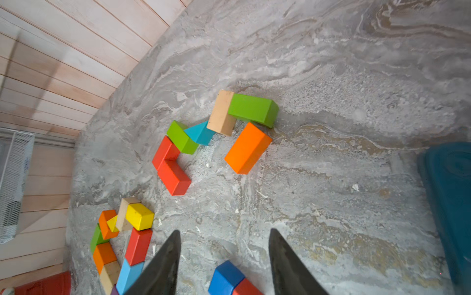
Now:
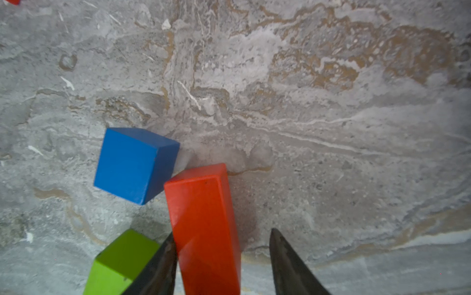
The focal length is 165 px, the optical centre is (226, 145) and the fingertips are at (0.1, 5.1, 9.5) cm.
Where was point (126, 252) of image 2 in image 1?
out of view
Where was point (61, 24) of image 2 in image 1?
[197, 204]
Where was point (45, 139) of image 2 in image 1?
[187, 253]
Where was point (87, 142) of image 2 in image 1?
[203, 260]
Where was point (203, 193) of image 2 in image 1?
out of view
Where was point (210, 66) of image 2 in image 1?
[256, 234]
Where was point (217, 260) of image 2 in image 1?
out of view
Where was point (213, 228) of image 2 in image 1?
out of view
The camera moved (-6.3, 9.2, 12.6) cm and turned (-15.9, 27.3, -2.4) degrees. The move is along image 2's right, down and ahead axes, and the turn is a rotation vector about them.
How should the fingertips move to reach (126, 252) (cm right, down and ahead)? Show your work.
Match in image 1: out of view, so can't triangulate
Depth by eye ≈ 10.1 cm
Right of the camera ≈ -6.1 cm
Down from the camera ≈ 6.1 cm
Offset = (right, down, depth) − fingertips = (-6.1, 6.1, 10.1) − (0.1, 5.1, 9.5) = (-6.2, 1.0, 0.6) cm
If I closed now, would that point be between the fingertips? no
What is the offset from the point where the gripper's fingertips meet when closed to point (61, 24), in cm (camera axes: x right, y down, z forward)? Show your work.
Match in image 1: (197, 204)
Lens distortion: small, but non-square pixels can throw off triangulation
Depth by eye ≈ 11.4 cm
Right of the camera ≈ -11.4 cm
Down from the camera ≈ -7.9 cm
Offset = (right, down, depth) − fingertips = (-11.4, -7.9, 11.4) − (0.1, 5.1, 9.5) = (-11.5, -13.0, 1.9) cm
If I closed now, would that point be between the fingertips? no
